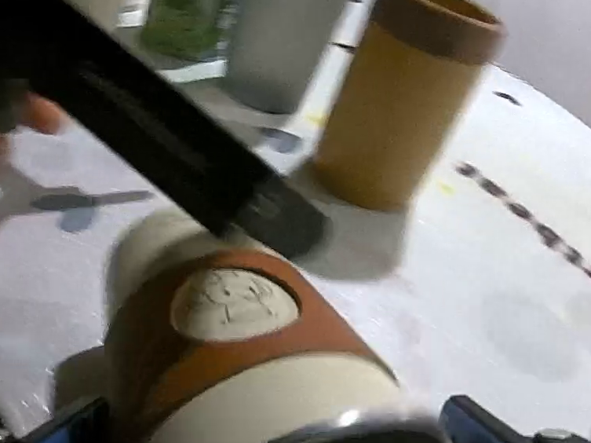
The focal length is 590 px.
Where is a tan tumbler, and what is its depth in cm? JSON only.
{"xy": [426, 45], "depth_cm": 26.9}
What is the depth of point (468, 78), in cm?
28.1
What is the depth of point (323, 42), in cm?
35.7
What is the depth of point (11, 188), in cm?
25.4
